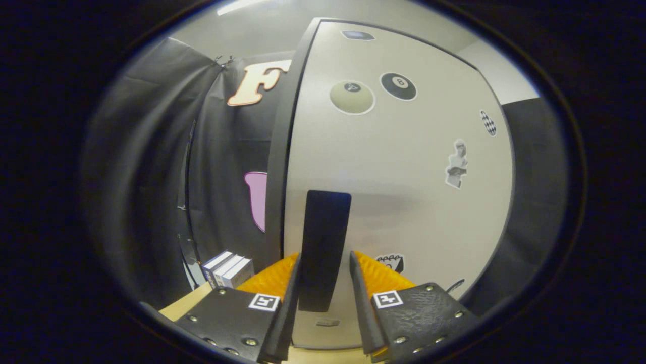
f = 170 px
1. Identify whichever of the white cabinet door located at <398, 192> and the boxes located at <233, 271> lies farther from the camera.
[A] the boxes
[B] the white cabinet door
[A] the boxes
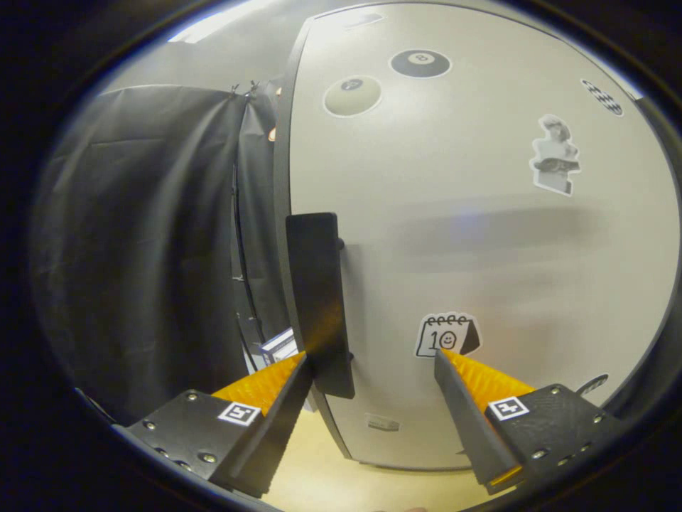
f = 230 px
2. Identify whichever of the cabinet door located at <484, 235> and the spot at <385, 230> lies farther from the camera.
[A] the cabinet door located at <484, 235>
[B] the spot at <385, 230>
[B] the spot at <385, 230>
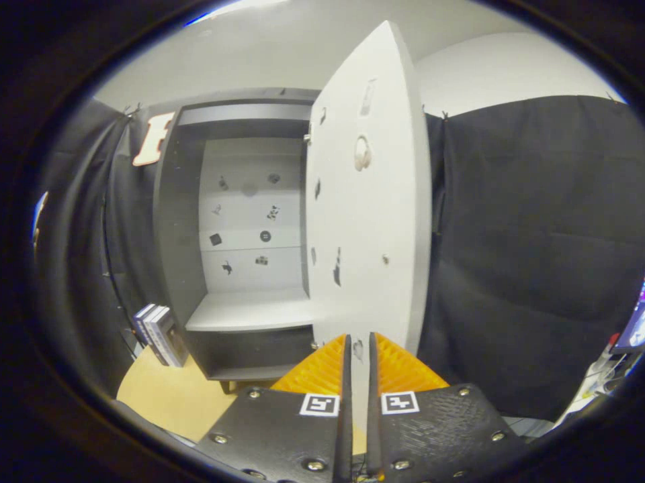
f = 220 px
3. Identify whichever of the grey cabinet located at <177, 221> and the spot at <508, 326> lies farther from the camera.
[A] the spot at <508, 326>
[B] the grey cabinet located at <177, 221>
[A] the spot at <508, 326>
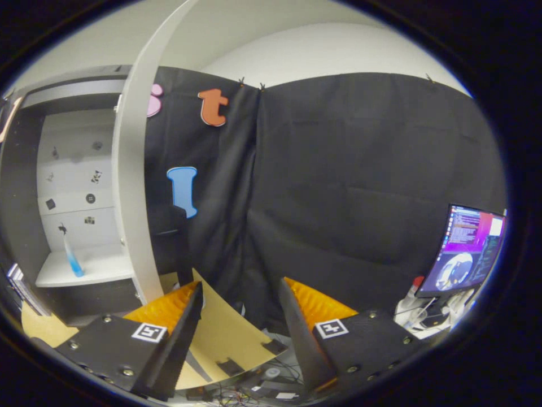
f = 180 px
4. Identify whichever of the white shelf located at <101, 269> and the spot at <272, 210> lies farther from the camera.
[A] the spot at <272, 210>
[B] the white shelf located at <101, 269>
[A] the spot at <272, 210>
